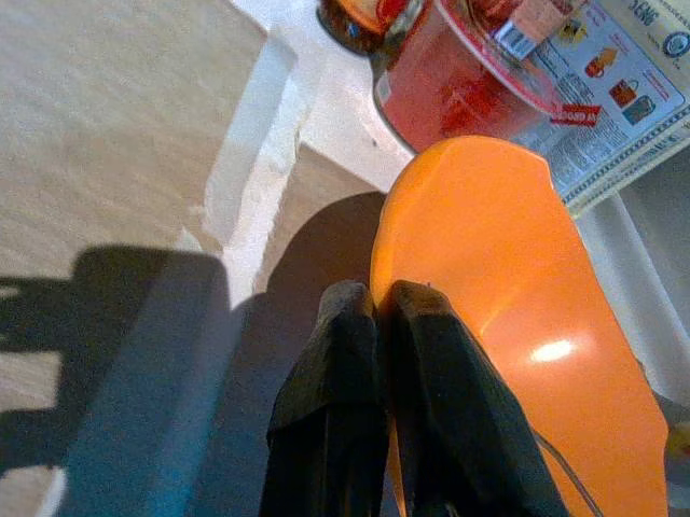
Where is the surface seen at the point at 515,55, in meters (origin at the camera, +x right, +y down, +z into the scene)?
(0.115, -0.139, 0.301)

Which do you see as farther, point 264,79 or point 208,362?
point 264,79

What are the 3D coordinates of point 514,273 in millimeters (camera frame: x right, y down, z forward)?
(81, 8, 214)

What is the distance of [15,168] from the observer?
14.1 cm

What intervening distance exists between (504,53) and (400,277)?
0.250 meters

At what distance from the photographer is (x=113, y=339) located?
0.434ft

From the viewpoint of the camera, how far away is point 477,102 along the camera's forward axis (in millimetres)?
295

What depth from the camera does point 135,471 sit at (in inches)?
4.69

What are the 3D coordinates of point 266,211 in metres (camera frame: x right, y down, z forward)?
(-0.037, -0.020, 0.197)

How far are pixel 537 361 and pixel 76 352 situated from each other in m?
0.199

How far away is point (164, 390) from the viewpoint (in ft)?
0.437

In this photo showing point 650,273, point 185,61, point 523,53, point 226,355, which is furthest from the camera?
point 650,273

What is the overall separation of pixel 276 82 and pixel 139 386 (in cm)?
19.4

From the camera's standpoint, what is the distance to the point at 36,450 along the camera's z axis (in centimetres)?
10.9

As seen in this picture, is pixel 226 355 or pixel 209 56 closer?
pixel 226 355

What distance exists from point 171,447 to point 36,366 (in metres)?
0.043

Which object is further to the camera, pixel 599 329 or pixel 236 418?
pixel 599 329

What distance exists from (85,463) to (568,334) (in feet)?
0.698

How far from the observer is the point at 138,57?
199 millimetres

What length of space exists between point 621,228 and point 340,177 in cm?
37.7

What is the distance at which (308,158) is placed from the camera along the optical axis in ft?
0.779

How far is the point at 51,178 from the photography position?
14.6 centimetres

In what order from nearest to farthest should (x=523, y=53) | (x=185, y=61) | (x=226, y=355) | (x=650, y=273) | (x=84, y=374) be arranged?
(x=84, y=374)
(x=226, y=355)
(x=185, y=61)
(x=523, y=53)
(x=650, y=273)
